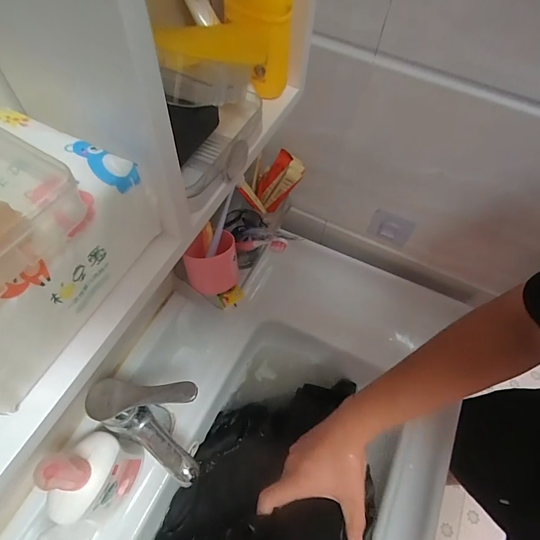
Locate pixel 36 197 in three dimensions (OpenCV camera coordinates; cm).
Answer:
(-11.7, -3.6, 18.4)

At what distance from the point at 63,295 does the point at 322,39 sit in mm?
405

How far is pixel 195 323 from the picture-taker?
593mm

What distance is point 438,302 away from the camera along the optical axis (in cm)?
63.5

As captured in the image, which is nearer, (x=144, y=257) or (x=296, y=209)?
(x=144, y=257)

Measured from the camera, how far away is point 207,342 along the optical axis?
1.984ft

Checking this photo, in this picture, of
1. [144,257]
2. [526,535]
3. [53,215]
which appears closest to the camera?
[53,215]

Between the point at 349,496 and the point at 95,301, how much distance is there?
0.342 metres

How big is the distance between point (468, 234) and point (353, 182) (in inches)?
7.36

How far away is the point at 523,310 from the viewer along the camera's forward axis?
39.0cm

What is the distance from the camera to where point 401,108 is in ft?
1.499

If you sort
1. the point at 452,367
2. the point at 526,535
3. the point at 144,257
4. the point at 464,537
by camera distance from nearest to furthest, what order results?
the point at 144,257 → the point at 452,367 → the point at 526,535 → the point at 464,537

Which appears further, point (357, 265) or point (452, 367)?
point (357, 265)

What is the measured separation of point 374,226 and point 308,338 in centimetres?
22.8

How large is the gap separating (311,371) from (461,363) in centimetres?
28.7

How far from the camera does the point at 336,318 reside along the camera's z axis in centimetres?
66.3

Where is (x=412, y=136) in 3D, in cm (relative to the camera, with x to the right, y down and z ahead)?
(18.6, -17.5, 47.9)

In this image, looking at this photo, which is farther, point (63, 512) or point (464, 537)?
point (464, 537)

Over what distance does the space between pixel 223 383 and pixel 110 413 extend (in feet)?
0.851

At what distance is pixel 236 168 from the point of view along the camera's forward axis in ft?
1.030

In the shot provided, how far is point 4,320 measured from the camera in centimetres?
17.4

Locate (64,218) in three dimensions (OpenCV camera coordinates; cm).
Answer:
(-10.5, -2.6, 18.7)

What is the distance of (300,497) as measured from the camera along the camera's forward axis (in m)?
0.397
